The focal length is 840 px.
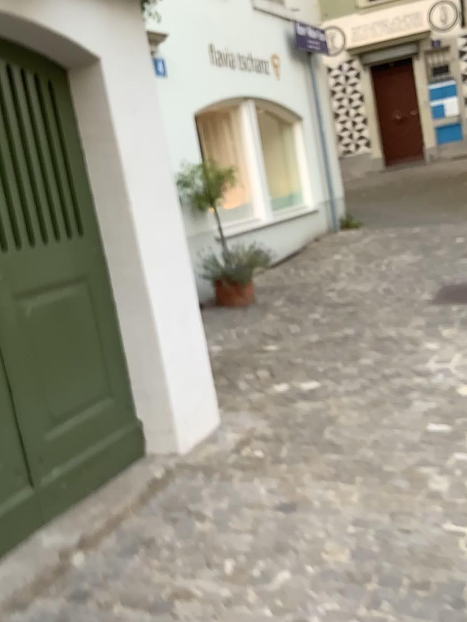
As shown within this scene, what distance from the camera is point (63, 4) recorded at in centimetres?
343

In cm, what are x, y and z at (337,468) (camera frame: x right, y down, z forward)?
(45, 68, 355)

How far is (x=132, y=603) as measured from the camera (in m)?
2.62

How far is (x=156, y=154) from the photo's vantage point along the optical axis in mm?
3953

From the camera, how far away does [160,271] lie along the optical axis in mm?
3876

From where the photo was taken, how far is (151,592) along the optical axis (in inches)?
105

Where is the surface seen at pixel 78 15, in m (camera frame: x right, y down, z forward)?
(-0.64, -1.21, 3.53)

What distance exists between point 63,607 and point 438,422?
6.82 ft

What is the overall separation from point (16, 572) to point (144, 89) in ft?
7.34

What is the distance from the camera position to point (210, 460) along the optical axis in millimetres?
3814

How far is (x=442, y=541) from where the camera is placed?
2803 mm

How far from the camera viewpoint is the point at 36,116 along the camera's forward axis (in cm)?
352

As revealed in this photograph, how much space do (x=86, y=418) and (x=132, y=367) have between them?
1.18 ft

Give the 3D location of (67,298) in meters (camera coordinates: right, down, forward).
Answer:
(-0.71, -0.05, 3.60)

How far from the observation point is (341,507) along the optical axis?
317cm
